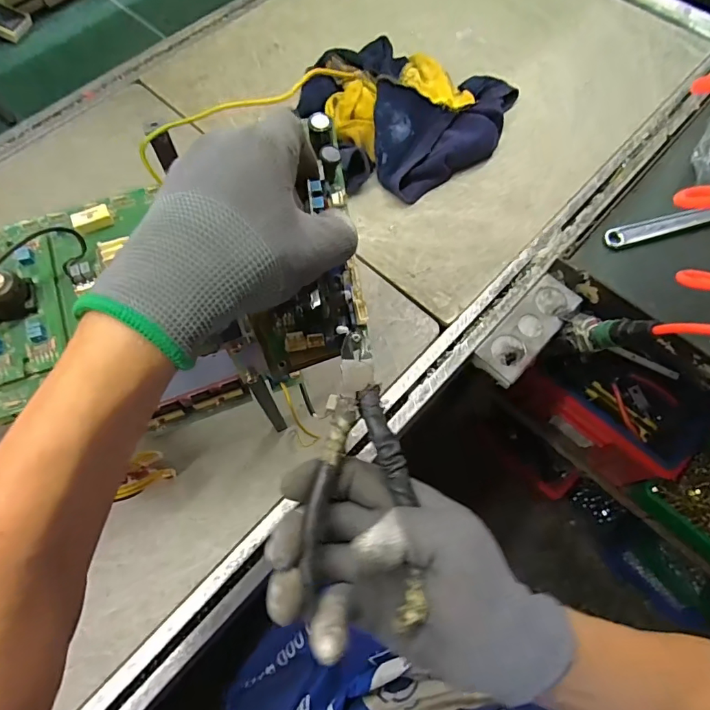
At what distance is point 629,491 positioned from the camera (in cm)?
85.1

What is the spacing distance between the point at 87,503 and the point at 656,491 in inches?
36.20

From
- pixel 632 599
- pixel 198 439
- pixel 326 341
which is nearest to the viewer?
pixel 326 341

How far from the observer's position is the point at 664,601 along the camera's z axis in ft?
3.414

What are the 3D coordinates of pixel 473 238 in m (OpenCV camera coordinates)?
(0.155, -0.152, 0.599)

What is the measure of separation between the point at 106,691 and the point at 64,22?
97.5cm

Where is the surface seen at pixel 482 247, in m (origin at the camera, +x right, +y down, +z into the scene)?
(0.165, -0.139, 0.594)

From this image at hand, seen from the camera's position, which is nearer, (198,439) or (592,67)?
(198,439)

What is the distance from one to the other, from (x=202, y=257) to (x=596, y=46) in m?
0.863

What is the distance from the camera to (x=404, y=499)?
0.243 meters

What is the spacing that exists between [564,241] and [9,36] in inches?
35.93

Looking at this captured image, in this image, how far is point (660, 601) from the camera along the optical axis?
41.05 inches

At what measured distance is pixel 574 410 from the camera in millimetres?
758

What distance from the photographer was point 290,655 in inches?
18.55

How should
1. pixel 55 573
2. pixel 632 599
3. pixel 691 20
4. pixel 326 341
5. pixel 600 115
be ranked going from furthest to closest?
pixel 632 599 > pixel 691 20 > pixel 600 115 > pixel 326 341 > pixel 55 573

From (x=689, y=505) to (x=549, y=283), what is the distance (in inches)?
20.91

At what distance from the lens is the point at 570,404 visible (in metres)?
0.759

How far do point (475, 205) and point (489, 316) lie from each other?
0.546 ft

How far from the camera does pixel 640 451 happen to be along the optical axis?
73.4cm

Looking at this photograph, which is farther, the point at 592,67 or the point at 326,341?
the point at 592,67

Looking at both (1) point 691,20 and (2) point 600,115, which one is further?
(1) point 691,20

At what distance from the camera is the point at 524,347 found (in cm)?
54.3

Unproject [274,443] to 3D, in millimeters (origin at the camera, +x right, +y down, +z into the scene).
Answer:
(-85, 93, 481)
